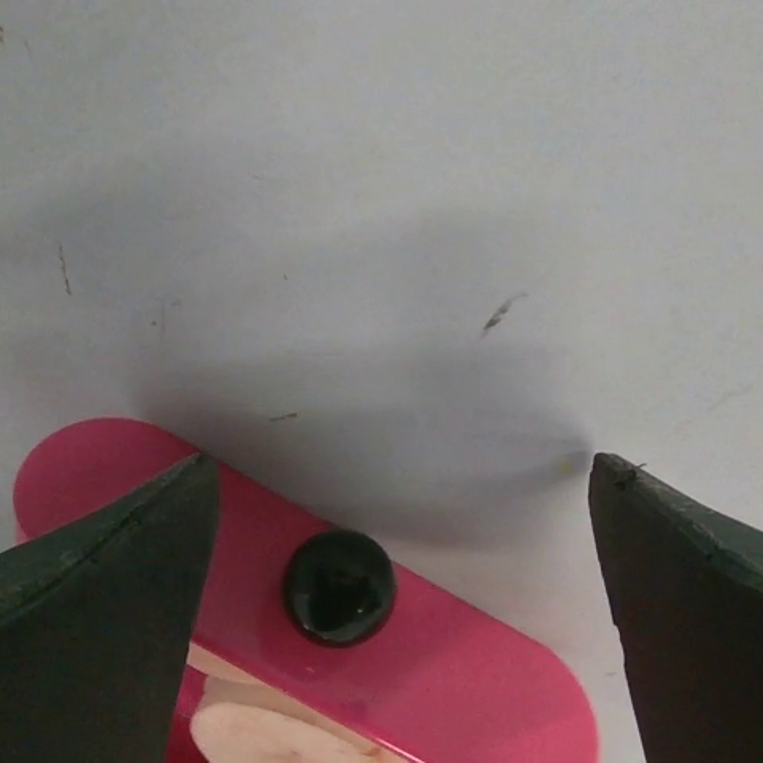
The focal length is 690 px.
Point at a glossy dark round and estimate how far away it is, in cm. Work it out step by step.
Pixel: (339, 573)
Edge pixels: (340, 530), (340, 646)
Size in pixels = 646 − 530 = 116 px
Physical size ≈ 2.9 cm
Depth = focal length × physical size ÷ size in pixels = 690 × 2.9 ÷ 116 = 17.2 cm
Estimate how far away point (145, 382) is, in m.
0.194
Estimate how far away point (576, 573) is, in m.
0.184
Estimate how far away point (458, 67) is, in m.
0.111
